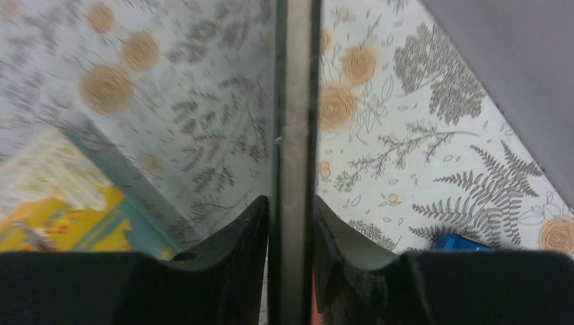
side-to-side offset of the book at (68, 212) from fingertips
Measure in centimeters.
left: 14.4 centimeters
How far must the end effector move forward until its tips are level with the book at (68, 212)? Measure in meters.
about 0.016 meters
